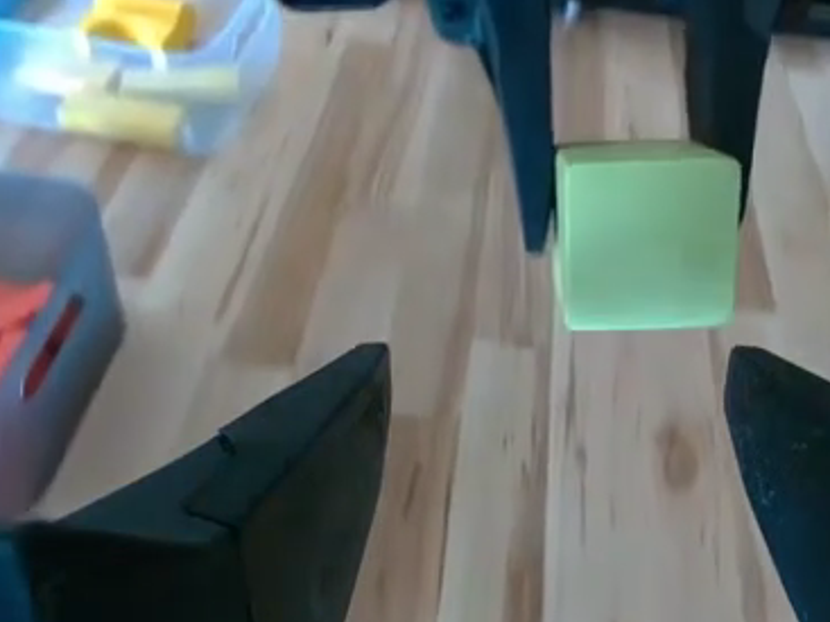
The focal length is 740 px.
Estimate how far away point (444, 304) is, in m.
0.405
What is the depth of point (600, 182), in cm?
10.2
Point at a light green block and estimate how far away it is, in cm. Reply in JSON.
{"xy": [647, 193], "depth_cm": 10.3}
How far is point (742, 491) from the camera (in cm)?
35.1
